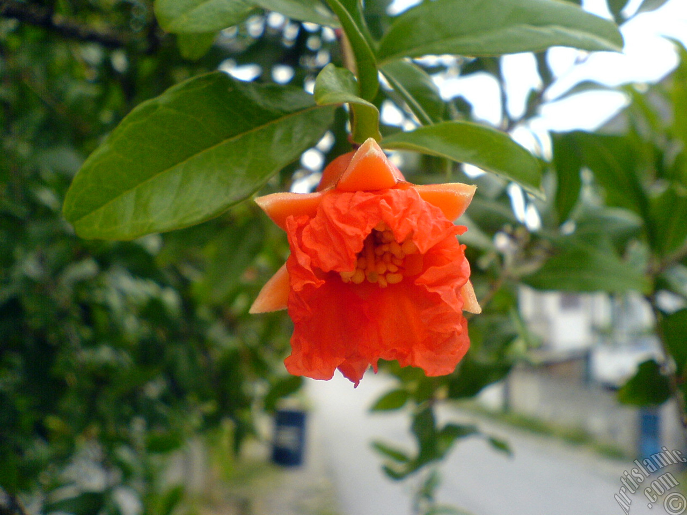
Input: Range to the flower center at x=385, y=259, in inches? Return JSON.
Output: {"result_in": 5.4}
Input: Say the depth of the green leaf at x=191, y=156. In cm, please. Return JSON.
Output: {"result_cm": 13.0}
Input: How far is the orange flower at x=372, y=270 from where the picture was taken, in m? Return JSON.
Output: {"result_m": 0.136}
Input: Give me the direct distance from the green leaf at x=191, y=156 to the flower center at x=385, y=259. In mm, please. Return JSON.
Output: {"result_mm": 46}
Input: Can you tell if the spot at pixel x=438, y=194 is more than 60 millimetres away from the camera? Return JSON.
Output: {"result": true}
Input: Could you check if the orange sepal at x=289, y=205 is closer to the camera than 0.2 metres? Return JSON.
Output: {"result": true}
